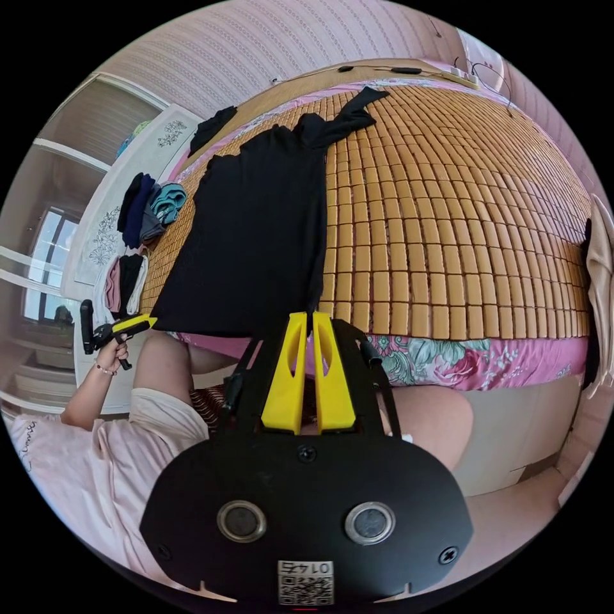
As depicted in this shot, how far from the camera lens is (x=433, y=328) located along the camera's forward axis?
0.213 meters

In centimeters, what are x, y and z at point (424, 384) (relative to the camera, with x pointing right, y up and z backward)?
(17.7, -11.0, -22.6)

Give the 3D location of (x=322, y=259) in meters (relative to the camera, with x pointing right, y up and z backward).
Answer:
(0.024, 0.085, -0.284)

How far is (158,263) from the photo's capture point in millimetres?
668

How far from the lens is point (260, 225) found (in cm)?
34.6

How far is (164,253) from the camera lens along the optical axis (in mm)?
646

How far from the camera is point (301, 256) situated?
0.994ft

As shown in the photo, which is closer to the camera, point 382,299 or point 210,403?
point 382,299

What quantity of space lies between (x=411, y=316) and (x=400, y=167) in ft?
0.957

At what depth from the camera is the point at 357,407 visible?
0.203 feet

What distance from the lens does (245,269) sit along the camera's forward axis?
1.130ft

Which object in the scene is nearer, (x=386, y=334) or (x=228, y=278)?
(x=386, y=334)

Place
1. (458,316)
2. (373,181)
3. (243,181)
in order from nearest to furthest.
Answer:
(458,316) → (373,181) → (243,181)

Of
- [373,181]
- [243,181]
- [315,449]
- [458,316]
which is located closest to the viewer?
[315,449]

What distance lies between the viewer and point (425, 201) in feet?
0.760

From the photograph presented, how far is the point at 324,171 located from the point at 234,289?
319 mm

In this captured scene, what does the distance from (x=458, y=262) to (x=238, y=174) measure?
56.2cm

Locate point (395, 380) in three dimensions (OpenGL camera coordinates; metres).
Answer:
(0.133, -0.104, -0.241)

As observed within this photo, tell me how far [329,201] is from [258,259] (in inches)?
7.15

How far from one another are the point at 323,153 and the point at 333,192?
138 mm

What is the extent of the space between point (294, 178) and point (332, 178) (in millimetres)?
87

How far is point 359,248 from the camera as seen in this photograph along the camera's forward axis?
0.900 feet

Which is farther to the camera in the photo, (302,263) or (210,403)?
(210,403)
